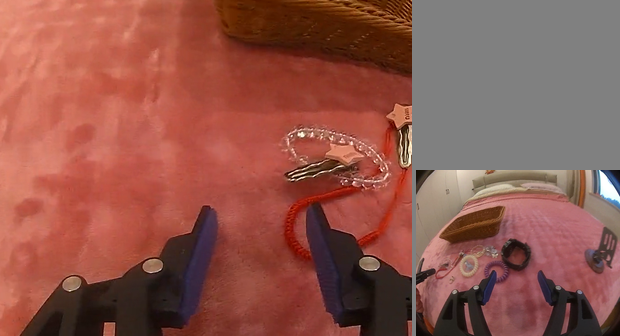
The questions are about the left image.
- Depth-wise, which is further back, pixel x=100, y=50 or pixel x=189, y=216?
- Pixel x=100, y=50
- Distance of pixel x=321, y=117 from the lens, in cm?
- 17.1cm
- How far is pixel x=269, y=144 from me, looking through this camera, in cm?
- 15.7cm
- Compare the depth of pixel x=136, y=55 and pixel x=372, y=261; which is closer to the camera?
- Pixel x=372, y=261
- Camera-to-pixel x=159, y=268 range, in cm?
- 8.2cm
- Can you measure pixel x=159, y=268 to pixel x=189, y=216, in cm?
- 5.1cm
